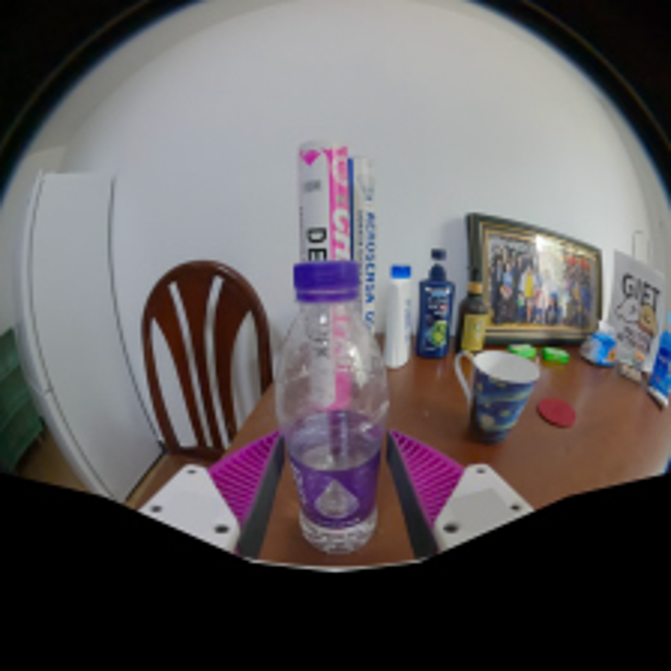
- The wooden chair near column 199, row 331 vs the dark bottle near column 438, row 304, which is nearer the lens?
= dark bottle
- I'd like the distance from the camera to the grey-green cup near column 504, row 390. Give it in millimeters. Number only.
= 245
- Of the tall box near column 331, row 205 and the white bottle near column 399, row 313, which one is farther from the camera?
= white bottle
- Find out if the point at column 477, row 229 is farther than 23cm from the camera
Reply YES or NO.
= YES
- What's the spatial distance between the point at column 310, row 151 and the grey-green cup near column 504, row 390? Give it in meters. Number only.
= 0.368
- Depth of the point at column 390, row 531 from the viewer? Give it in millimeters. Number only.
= 188
